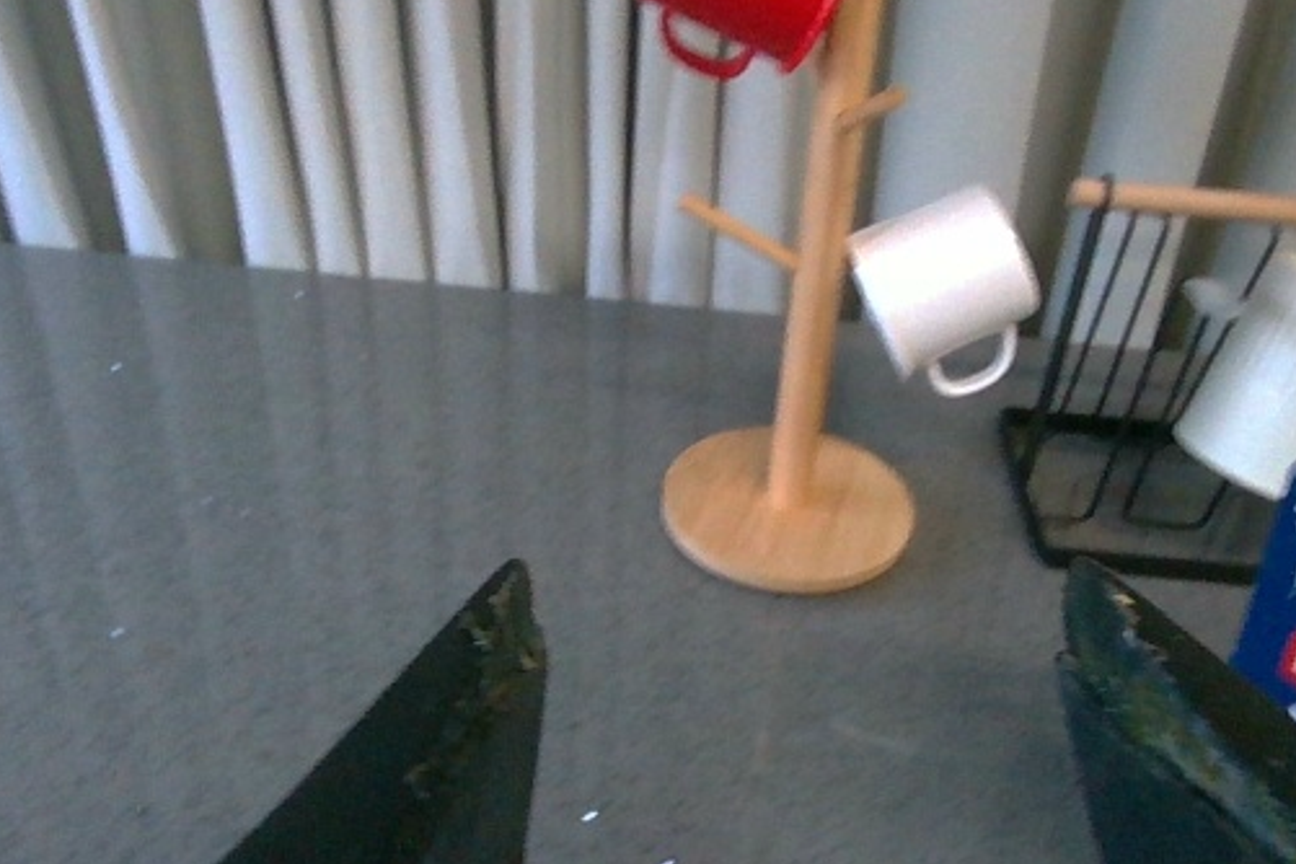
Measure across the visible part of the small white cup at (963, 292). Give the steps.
True size ~ 7.0 cm
Edge pixels: (875, 329), (1031, 265)
Size in the image = sqrt((1031 - 875)**2 + (329 - 265)**2) = 169 px
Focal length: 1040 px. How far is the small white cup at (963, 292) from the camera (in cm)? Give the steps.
Distance = focal length * true size / size in the image = 1040 * 7.0 / 169 = 43.1 cm
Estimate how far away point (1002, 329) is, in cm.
45.2
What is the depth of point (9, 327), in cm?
64.5
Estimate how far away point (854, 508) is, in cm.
50.3
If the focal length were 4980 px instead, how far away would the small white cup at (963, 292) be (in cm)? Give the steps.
Distance = focal length * true size / size in the image = 4980 * 7.0 / 169 = 206.3 cm
